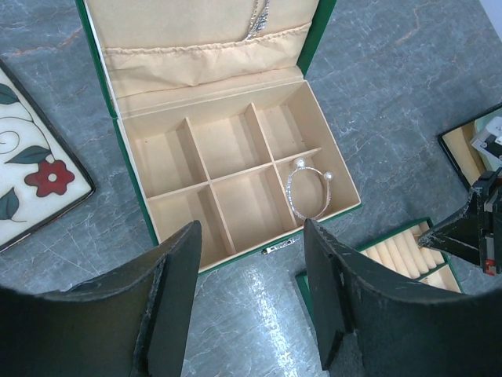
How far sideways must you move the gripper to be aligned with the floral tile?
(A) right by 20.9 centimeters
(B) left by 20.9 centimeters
(B) left by 20.9 centimeters
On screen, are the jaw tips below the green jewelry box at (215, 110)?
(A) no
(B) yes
(B) yes
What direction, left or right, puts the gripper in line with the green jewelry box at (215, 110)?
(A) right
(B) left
(B) left
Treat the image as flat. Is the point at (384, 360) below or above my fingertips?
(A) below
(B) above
(A) below
